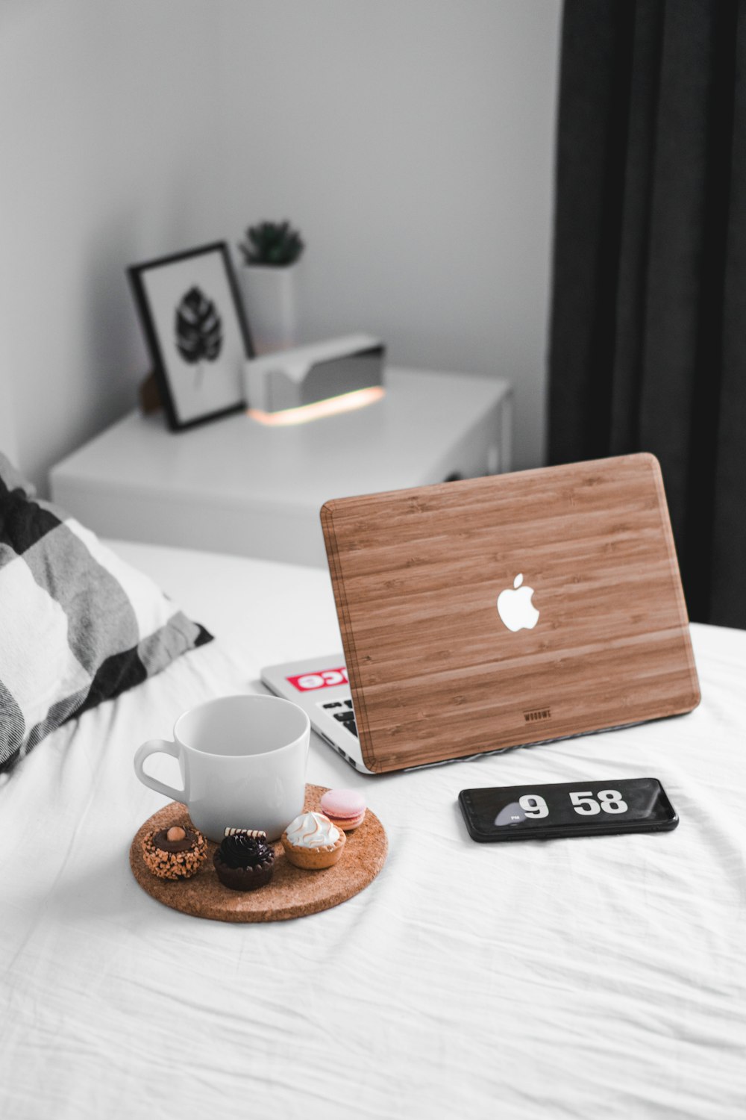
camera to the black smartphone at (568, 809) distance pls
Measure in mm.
1284

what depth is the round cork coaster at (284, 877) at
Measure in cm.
121.7

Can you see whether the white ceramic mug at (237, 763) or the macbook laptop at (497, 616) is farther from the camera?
macbook laptop

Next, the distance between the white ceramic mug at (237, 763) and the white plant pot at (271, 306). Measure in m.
1.327

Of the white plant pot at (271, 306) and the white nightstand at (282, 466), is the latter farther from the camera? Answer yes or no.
No.

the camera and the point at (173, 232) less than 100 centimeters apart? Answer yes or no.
No.

